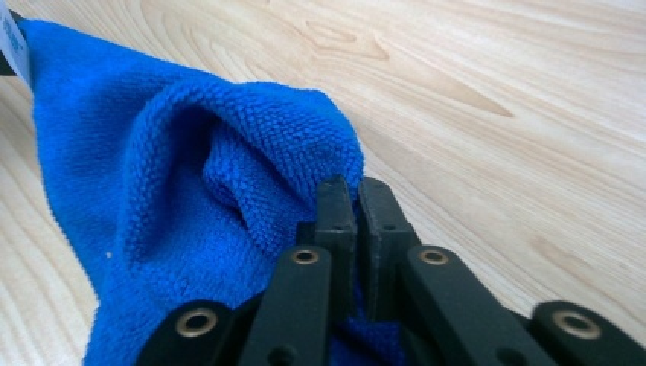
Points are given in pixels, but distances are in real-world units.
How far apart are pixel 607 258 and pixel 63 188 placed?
20.4 centimetres

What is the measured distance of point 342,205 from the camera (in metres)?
0.086

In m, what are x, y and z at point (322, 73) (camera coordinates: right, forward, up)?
(0.000, 0.185, 0.061)

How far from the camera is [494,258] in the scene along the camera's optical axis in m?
0.127

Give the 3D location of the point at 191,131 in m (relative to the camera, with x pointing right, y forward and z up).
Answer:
(-0.044, 0.110, 0.017)

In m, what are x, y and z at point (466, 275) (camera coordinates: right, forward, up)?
(0.028, 0.063, -0.018)

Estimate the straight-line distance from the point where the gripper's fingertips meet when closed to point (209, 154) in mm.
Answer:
54

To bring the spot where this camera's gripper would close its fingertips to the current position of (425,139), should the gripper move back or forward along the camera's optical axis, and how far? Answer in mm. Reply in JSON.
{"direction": "forward", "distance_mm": 45}

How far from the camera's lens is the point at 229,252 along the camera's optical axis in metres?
0.107

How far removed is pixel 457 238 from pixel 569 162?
63mm

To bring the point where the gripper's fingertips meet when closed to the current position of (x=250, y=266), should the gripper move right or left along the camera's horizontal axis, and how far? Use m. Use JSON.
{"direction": "left", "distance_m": 0.031}

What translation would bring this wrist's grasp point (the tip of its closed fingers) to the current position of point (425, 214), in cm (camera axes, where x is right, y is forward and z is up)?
(3.4, 2.6, -0.7)

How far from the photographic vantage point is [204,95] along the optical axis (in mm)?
95

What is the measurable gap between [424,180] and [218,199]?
8.7cm

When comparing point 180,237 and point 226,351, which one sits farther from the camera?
point 180,237

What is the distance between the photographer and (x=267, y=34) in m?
0.208

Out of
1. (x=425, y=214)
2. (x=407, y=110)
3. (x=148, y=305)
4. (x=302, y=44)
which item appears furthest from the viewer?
(x=302, y=44)

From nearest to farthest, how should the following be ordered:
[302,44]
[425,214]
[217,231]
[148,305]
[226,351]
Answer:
[226,351]
[148,305]
[217,231]
[425,214]
[302,44]

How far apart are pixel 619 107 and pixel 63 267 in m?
0.263

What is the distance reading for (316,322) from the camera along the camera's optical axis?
0.053 metres

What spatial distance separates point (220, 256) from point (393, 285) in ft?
0.185

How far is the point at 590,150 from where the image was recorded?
0.145 metres

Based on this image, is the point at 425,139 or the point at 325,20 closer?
the point at 425,139

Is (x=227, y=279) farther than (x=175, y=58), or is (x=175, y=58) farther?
(x=175, y=58)

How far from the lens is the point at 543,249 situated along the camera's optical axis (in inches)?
4.98

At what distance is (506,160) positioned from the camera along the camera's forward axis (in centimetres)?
14.7

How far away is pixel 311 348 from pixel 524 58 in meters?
0.191
